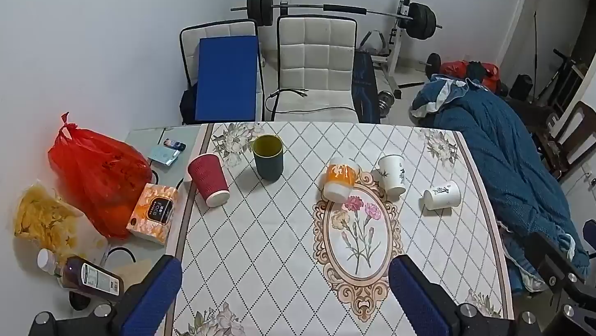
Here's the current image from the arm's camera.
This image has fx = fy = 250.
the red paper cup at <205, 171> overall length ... 12.8 centimeters.
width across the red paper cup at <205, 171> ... 7.1 centimeters.
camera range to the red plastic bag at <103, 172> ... 47.9 centimeters.
